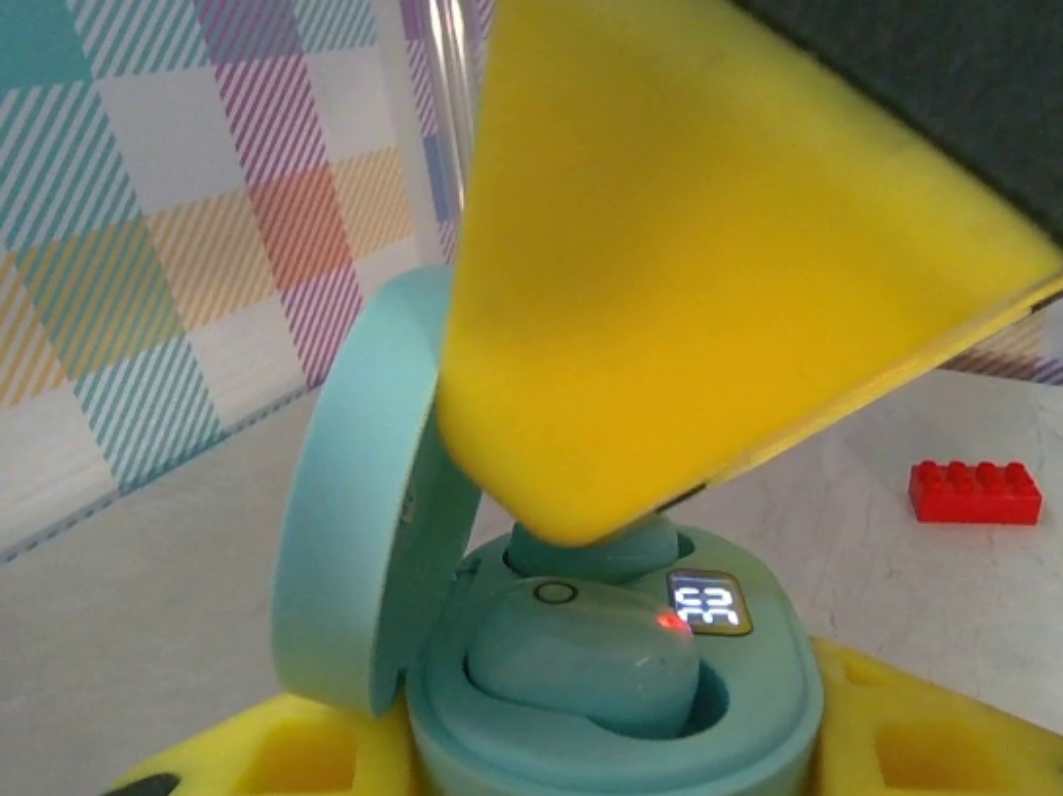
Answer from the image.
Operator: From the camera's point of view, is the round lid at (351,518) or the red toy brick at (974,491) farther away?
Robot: the red toy brick
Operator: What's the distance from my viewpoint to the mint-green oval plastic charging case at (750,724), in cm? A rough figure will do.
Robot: about 6 cm
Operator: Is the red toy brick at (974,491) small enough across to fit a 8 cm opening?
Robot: yes
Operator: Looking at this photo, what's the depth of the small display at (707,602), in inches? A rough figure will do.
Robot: about 3 in
